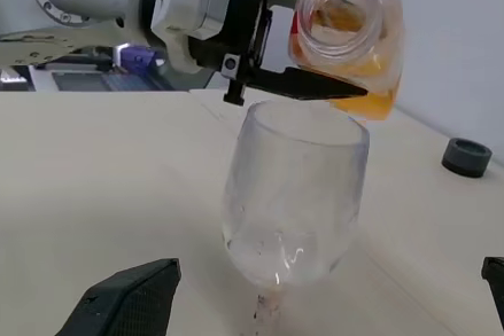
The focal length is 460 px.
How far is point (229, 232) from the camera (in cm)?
21.7
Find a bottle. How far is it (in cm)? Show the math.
Location: (365, 41)
Endpoints: (290, 31), (402, 53)
Apparent span = sqrt((402 - 290)^2 + (53 - 31)^2) = 114 px
Physical span: about 6.0 cm
Distance = focal length * physical span / apparent span = 460 * 6.0 / 114 = 24.2 cm
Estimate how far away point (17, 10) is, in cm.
24.4
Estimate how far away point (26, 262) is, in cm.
33.9
